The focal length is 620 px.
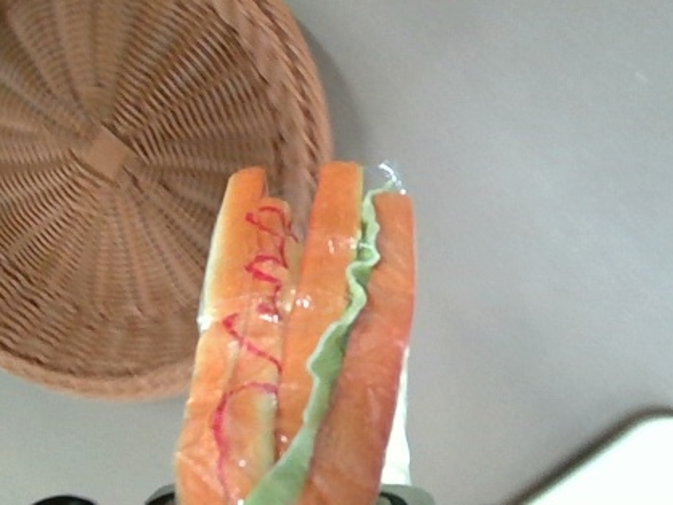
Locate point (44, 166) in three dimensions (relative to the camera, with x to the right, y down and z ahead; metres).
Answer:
(-0.186, -0.055, 0.403)

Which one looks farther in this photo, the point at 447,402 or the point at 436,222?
the point at 447,402

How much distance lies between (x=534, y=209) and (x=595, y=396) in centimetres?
13.3

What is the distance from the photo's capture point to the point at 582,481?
41.6cm

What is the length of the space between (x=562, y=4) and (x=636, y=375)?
0.776 feet

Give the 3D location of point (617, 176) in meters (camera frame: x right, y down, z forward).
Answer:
(0.170, -0.046, 0.369)

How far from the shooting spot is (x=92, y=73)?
1.262 feet

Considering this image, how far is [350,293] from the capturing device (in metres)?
0.124

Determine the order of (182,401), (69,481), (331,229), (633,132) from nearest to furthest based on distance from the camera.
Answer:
(331,229)
(633,132)
(182,401)
(69,481)

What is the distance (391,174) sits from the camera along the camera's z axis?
0.389 m

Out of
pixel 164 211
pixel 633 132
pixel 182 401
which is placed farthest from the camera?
pixel 182 401

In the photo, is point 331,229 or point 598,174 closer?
point 331,229

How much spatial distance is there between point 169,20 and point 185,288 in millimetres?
166

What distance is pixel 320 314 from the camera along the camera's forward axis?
121 mm

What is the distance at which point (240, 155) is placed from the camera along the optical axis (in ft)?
1.256

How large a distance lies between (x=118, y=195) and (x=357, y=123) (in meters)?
0.159

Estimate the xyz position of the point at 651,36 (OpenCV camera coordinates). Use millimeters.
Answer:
(180, -123, 348)

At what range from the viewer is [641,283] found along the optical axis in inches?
15.06

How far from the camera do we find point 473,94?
370 mm

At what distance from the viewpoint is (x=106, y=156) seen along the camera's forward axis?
1.297 ft

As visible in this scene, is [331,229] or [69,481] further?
[69,481]

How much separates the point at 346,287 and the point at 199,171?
0.931 ft

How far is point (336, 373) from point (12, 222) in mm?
374
